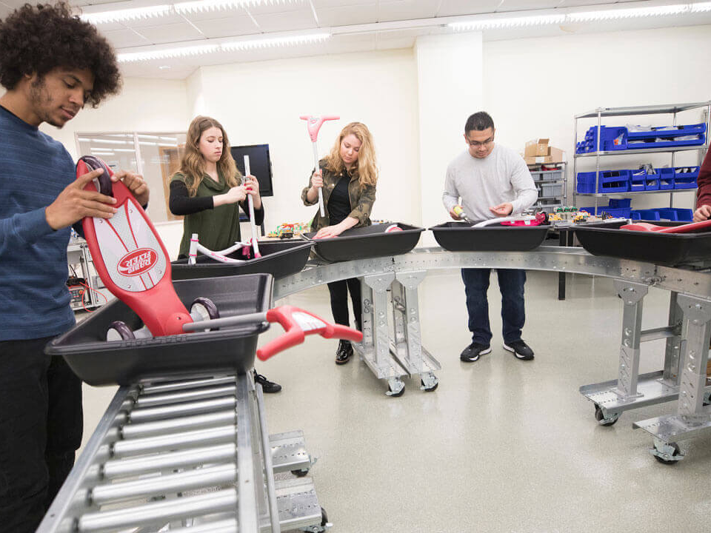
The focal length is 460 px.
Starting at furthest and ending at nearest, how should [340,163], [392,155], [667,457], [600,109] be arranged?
[392,155]
[600,109]
[340,163]
[667,457]

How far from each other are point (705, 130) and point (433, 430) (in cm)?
497

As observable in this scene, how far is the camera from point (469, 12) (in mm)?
4709

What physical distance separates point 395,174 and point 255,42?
2.28 m

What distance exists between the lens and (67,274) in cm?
113

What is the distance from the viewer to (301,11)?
4.51 metres

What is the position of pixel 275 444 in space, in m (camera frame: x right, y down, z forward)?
(-0.30, 0.68, 1.77)

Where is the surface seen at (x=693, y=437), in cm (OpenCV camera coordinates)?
(131, 66, 171)

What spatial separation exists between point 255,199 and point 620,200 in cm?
470

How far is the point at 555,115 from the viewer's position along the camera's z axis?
568cm

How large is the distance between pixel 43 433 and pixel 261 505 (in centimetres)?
60

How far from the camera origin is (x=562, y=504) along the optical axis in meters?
1.55

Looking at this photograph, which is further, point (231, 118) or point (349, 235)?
point (231, 118)

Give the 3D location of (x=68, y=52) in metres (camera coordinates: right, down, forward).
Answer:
(-0.58, -0.43, 0.95)

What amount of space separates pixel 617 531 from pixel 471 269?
1556 mm

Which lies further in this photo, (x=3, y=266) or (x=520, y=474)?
(x=520, y=474)

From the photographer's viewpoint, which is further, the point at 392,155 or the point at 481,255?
the point at 392,155

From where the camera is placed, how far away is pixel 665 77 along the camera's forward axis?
5436 millimetres

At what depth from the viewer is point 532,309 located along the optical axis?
3.85 meters

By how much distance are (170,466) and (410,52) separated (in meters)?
6.04

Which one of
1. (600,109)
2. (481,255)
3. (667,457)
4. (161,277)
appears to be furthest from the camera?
(600,109)

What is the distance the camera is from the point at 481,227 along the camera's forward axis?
6.55 ft

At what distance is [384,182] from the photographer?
6101 millimetres
